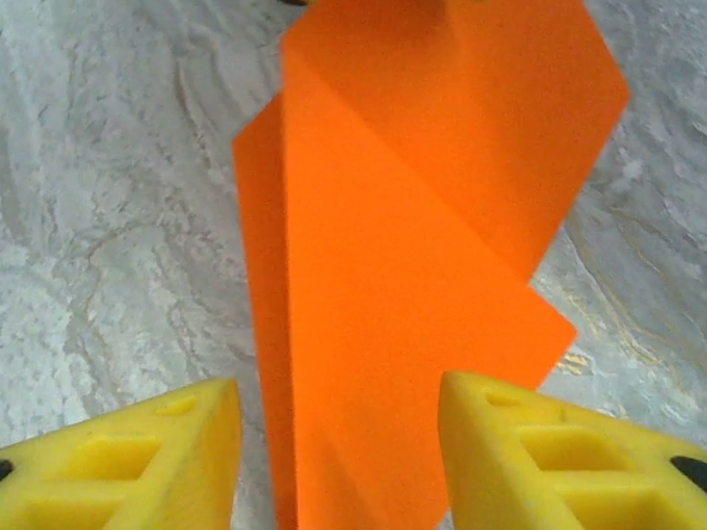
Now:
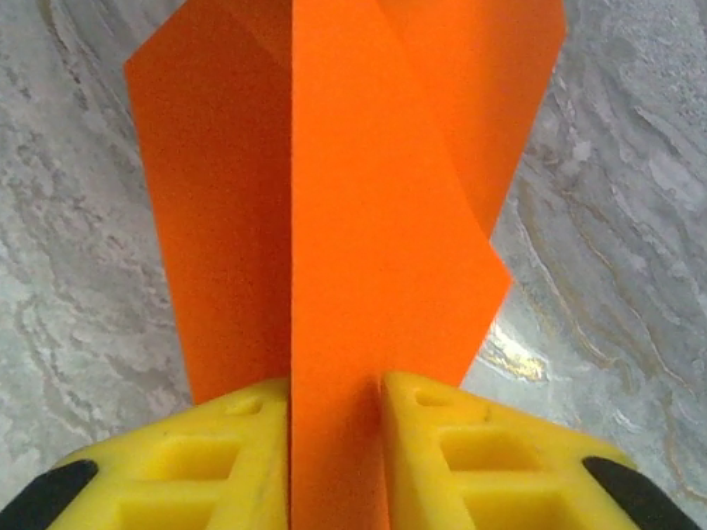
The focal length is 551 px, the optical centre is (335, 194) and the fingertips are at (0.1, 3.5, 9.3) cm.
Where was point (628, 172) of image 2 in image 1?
[684, 186]
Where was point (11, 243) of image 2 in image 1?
[164, 265]
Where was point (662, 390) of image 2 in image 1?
out of view
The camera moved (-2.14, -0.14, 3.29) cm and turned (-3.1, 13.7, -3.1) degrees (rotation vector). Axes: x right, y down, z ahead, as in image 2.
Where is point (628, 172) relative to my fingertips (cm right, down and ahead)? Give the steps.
Same point in image 1: (684, 186)
Lens distortion: small
Corrected for the turn = (684, 186) rotated by (3.1, -13.7, 3.1) degrees = (522, 172)
Shift in x = 522 - 628 = -106 px
Pixels from centre = 522 - 335 = 187 px
Depth = (focal length * move right - pixels from centre * move ahead) / shift = (551 * (-2.14) - 187 * 3.29) / (-106) = (-1179.14 - 615.23) / (-106) = -1794.37 / (-106) = 16.9 cm
Right of the camera ≈ 9.1 cm
Down from the camera ≈ -0.7 cm
Offset = (right, down, depth) - fingertips = (9.1, -0.7, 16.9) - (0.1, 3.5, 9.3) = (9.0, -4.2, 7.6) cm
Between the fingers? no
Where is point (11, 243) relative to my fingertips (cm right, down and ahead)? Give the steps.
Same point in image 1: (164, 265)
Lens distortion: small, but there's too little parallax to triangulate reliably
Estimated depth ≈ 10.6 cm
Right of the camera = (x - centre x) * depth / focal length = (11 - 335) * 10.6 / 551 = -6.2 cm
Down from the camera = (y - centre y) * depth / focal length = (243 - 194) * 10.6 / 551 = 0.9 cm
Offset = (right, down, depth) - fingertips = (-6.2, 0.9, 10.6) - (0.1, 3.5, 9.3) = (-6.3, -2.6, 1.3) cm
Between the fingers? no
